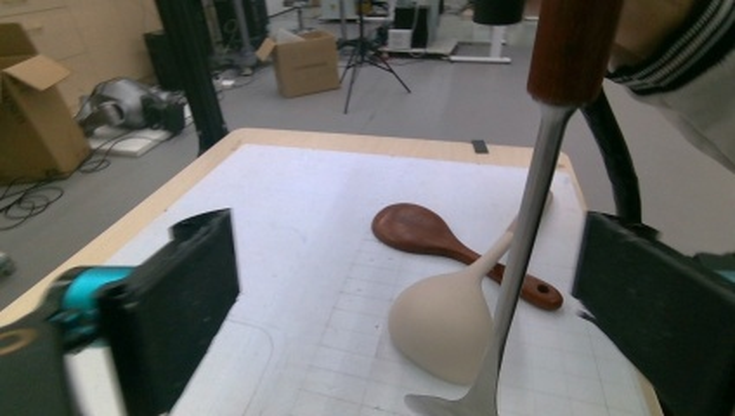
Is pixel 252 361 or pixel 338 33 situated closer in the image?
pixel 252 361

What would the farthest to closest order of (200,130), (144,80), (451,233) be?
1. (144,80)
2. (200,130)
3. (451,233)

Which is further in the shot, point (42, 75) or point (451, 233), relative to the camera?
point (42, 75)

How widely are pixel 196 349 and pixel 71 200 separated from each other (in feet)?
6.868

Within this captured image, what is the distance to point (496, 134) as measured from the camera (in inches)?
82.15

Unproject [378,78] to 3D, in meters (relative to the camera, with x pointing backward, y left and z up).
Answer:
(-2.995, -0.087, 1.023)

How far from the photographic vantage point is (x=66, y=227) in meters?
1.534

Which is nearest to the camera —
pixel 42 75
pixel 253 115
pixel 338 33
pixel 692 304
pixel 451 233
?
pixel 692 304

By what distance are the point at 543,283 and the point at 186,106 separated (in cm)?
243.5

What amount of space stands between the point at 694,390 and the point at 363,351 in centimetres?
26.4

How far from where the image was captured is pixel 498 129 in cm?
214.2

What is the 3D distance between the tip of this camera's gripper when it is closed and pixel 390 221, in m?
0.309

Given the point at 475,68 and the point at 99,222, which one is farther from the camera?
the point at 475,68

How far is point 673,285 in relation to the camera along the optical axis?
0.210 feet

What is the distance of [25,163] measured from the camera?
179.2cm

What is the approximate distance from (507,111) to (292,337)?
2340mm

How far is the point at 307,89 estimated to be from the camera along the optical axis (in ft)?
8.955

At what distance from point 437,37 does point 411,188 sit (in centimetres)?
370.0

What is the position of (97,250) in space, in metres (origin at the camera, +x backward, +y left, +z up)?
(-0.420, 0.304, -0.049)

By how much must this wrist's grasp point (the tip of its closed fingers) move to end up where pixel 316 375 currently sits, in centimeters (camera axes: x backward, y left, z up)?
(-17.5, 4.9, -12.2)

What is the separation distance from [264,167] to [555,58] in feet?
1.753

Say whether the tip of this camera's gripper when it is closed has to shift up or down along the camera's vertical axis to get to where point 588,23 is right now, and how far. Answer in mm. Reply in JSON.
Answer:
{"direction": "up", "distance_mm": 38}

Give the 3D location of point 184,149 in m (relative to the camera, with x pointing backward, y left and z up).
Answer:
(-2.071, 1.012, 0.317)

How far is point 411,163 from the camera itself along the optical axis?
557 mm

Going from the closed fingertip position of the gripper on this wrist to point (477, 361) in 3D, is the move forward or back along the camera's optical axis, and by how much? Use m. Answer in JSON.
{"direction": "forward", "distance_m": 0.151}

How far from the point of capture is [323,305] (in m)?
0.344

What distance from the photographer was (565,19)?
0.063 m
